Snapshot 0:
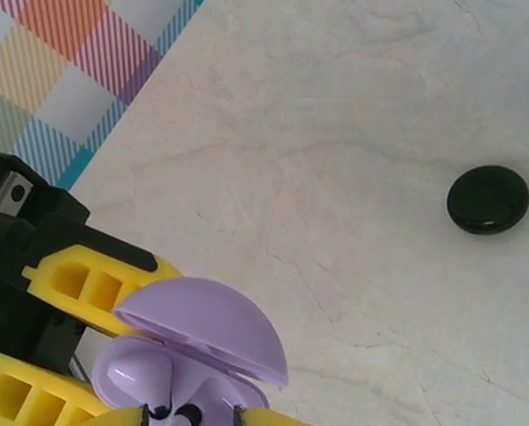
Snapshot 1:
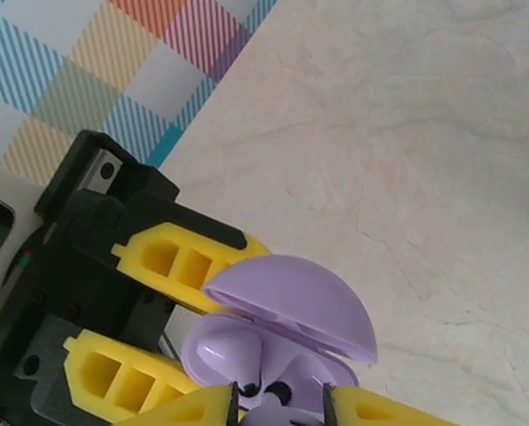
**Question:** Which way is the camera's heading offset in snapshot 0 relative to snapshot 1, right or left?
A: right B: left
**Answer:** A

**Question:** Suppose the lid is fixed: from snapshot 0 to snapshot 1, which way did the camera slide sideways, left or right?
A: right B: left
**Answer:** B

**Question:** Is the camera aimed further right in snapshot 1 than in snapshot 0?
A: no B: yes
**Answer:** A

